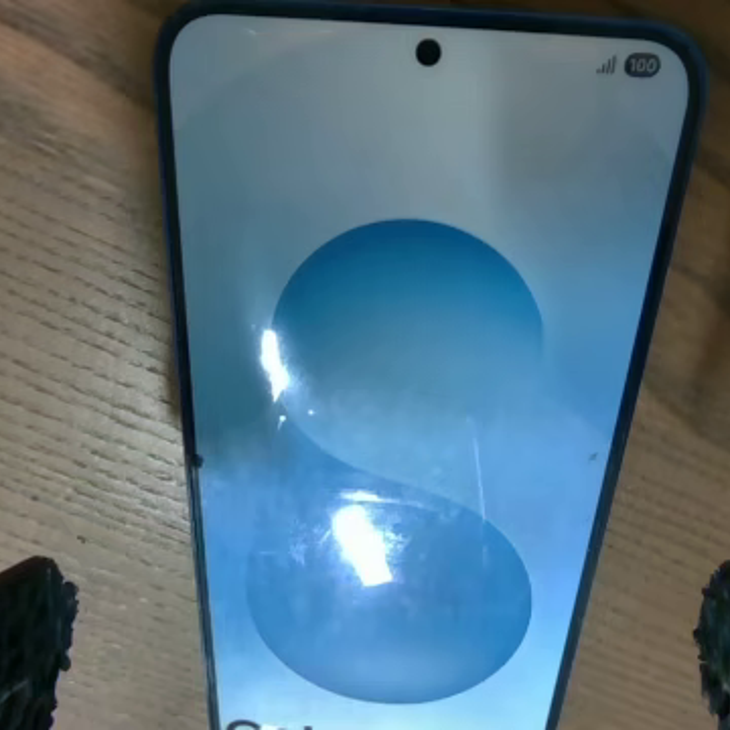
Please tell me the depth of the phone at (428, 159) as seen from the camera. Round it. Answer: about 9 centimeters
how far to strafe and how far to raise or lower to aim at the phone at (428, 159)
Round it. Answer: right by 1 centimeter, up by 6 centimeters
